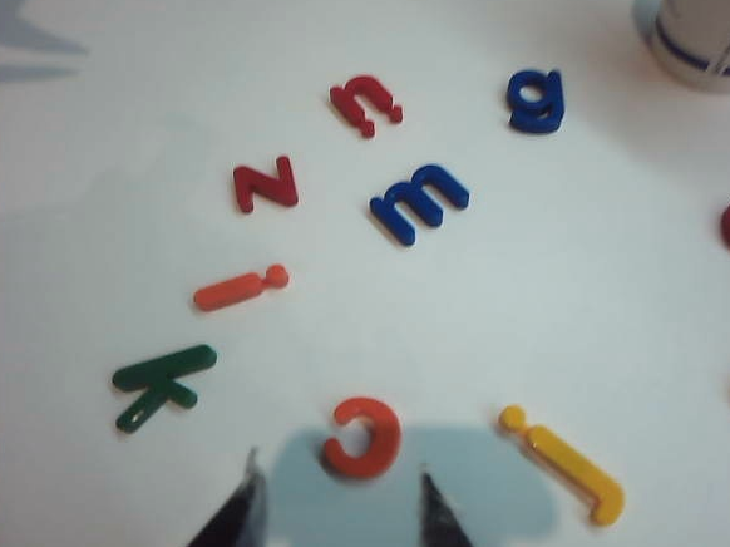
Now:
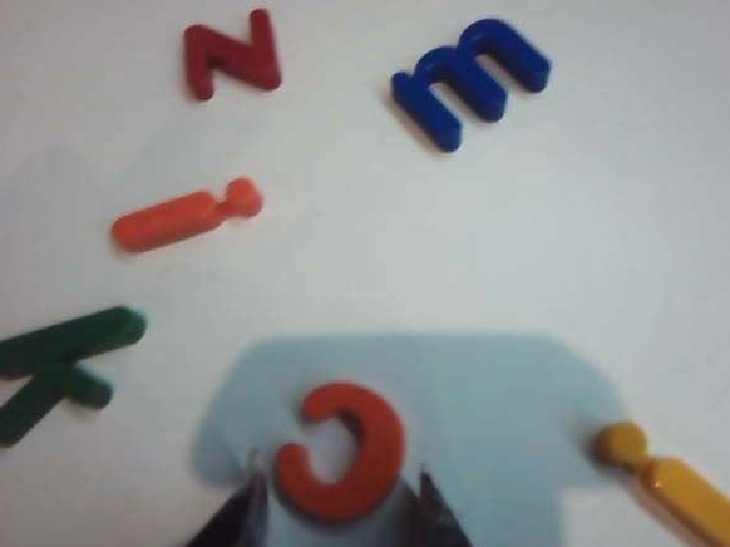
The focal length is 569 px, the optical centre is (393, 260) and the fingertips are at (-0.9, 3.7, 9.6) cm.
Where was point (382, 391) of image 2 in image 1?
[384, 400]
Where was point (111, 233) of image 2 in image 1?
[192, 299]
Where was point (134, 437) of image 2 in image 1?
[215, 426]
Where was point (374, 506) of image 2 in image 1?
[383, 469]
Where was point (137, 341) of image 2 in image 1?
[212, 367]
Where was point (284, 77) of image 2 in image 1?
[299, 198]
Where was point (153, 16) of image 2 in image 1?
[210, 158]
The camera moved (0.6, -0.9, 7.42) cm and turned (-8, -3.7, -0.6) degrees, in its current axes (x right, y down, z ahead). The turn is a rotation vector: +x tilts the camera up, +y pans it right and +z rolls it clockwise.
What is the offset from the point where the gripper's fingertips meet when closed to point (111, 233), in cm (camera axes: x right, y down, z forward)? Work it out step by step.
Match in image 1: (192, 299)
Lens distortion: small
With the camera's turn undone = (192, 299) rotated by (8, 3.7, 0.6) degrees = (232, 218)
Parallax in x = 232 − 111 = 121 px
Pixels from centre = 232 − 393 = -161 px
Depth = (focal length × move right − pixels from centre × move ahead) / parallax = (569 × 0.6 − (-161) × 7.42) / 121 = (341.4 − (-1194.62)) / 121 = 1536.02 / 121 = 12.7 cm
Right of the camera = (x − centre x) × depth / focal length = (111 − 393) × 12.7 / 569 = -6.3 cm
Down from the camera = (y − centre y) × depth / focal length = (233 − 260) × 12.7 / 569 = -0.6 cm
From the fingertips = (right, down, depth) − fingertips = (-6.3, -0.6, 12.7) − (-0.9, 3.7, 9.6) = (-5.4, -4.3, 3.1) cm
Is that point where the fingertips would close? no
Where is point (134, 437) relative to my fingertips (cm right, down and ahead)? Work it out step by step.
Match in image 1: (215, 426)
Lens distortion: small
With the camera's turn undone = (215, 426) rotated by (8, 3.7, 0.6) degrees = (258, 339)
Parallax in x = 258 − 134 = 124 px
Pixels from centre = 258 − 393 = -135 px
Depth = (focal length × move right − pixels from centre × move ahead) / parallax = (569 × 0.6 − (-135) × 7.42) / 124 = (341.4 − (-1001.7)) / 124 = 1343.1 / 124 = 10.8 cm
Right of the camera = (x − centre x) × depth / focal length = (134 − 393) × 10.8 / 569 = -4.9 cm
Down from the camera = (y − centre y) × depth / focal length = (437 − 260) × 10.8 / 569 = 3.4 cm
From the fingertips = (right, down, depth) − fingertips = (-4.9, 3.4, 10.8) − (-0.9, 3.7, 9.6) = (-4.0, -0.3, 1.2) cm
Is that point where the fingertips would close? maybe
